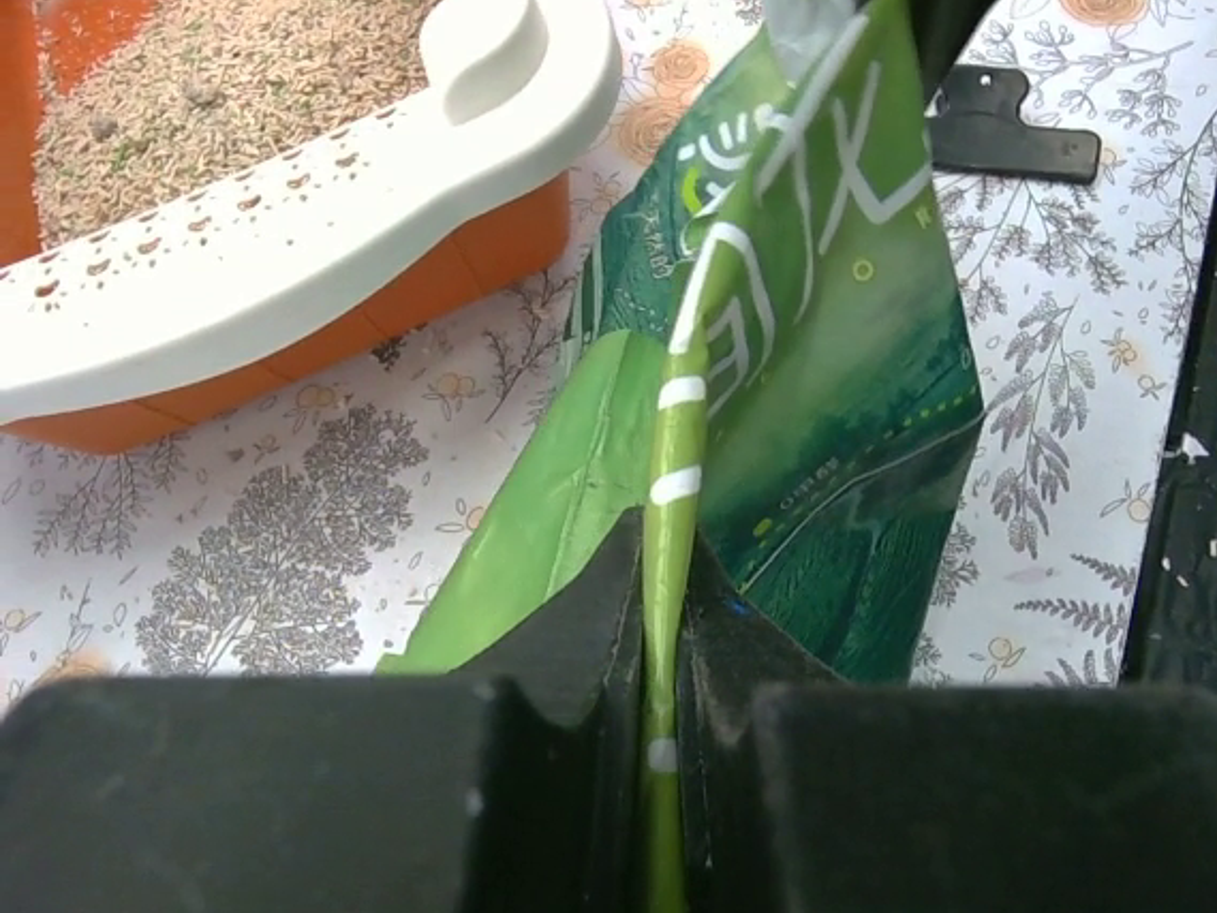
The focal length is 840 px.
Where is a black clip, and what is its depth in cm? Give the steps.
Pixel: (976, 131)
Edge pixels: (1011, 174), (1021, 70)
Size in the image = √((1021 − 1011)² + (174 − 70)²) = 104 px
True size ≈ 4.6 cm
Depth = focal length × true size / size in the image = 840 × 4.6 / 104 = 37.2 cm
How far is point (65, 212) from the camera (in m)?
0.38
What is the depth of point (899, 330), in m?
0.17
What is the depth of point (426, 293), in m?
0.32
